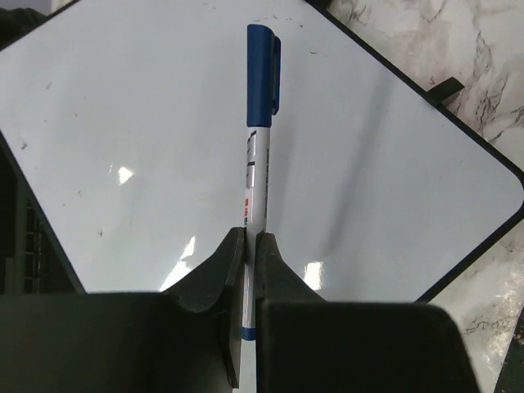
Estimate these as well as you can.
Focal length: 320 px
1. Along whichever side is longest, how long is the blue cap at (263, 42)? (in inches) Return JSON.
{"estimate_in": 1.6}
